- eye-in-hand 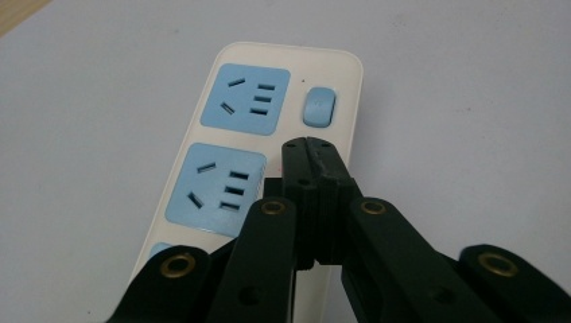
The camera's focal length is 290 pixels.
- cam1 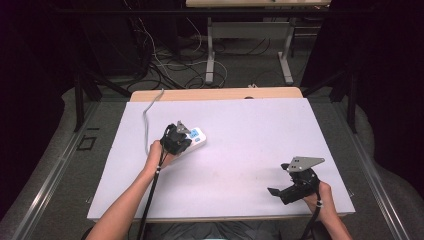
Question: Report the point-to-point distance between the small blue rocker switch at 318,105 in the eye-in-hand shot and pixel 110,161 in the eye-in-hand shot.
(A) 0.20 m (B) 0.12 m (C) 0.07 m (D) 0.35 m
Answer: B

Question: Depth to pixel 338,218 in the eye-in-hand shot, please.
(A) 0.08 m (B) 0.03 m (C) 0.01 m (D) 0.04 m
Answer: A

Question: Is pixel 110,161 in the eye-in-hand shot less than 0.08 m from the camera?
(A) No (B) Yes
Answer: A

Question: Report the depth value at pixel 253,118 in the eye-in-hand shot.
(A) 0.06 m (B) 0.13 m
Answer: B

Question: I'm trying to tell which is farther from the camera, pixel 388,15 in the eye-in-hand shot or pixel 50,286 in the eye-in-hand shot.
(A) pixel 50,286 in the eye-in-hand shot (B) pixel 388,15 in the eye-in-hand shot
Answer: B

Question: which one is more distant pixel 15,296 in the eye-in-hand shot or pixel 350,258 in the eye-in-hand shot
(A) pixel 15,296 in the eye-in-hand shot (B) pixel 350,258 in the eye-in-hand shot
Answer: A

